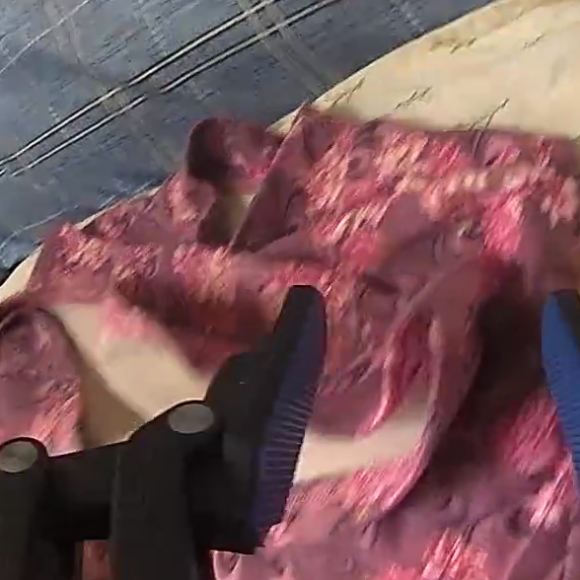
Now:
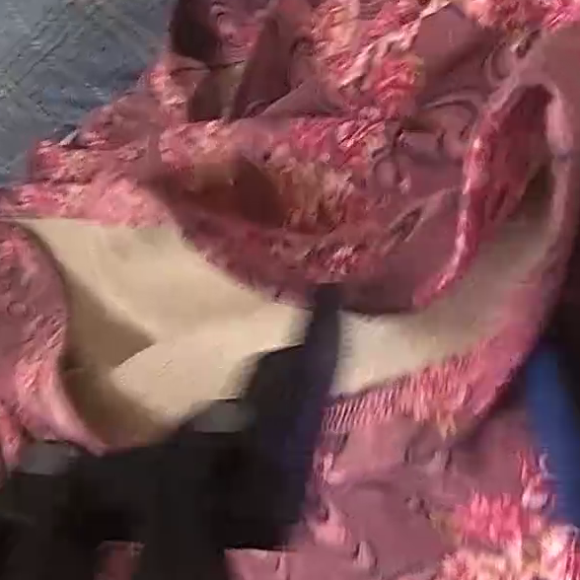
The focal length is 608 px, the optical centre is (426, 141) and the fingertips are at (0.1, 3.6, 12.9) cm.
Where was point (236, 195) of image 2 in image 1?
[233, 315]
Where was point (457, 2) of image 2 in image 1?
[416, 198]
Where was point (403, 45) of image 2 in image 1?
[373, 223]
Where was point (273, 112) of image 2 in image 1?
[270, 252]
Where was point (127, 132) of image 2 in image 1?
[142, 232]
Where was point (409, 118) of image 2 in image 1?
[374, 279]
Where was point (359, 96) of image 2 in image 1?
[337, 254]
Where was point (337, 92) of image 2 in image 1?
[321, 248]
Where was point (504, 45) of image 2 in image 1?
[451, 232]
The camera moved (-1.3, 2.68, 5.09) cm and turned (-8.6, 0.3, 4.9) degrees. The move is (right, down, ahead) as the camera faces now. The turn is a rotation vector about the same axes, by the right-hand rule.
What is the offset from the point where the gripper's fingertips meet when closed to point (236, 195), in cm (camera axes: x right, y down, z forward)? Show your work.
Match in image 1: (233, 315)
Lens distortion: too large to triangulate
Estimated depth ≈ 21.6 cm
Right of the camera ≈ -7.0 cm
Down from the camera ≈ 2.0 cm
From the fingertips = (right, down, depth) - fingertips = (-7.0, 2.0, 21.6) - (0.1, 3.6, 12.9) = (-7.1, -1.6, 8.7) cm
Would the fingertips close on that exact spot? no
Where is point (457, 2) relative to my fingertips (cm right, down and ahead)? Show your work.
Match in image 1: (416, 198)
Lens distortion: small
Without the rotation = (416, 198) rotated by (8.6, -0.3, -4.9) degrees = (414, 107)
Shift in y = 107 - 2 = 105 px
Pixels from centre = 107 - 141 = -34 px
Depth = (focal length · move down - pixels from centre · move ahead) / shift = (608 · 2.68 - (-34) · 5.09) / 105 = (1629.44 - (-173.06)) / 105 = 1802.5 / 105 = 17.2 cm
Right of the camera = (x - centre x) · depth / focal length = (457 - 426) · 17.2 / 608 = 0.9 cm
Down from the camera = (y - centre y) · depth / focal length = (2 - 141) · 17.2 / 608 = -3.9 cm
From the fingertips = (right, down, depth) - fingertips = (0.9, -3.9, 17.2) - (0.1, 3.6, 12.9) = (0.8, -7.5, 4.3) cm
Would the fingertips close on that exact spot? no
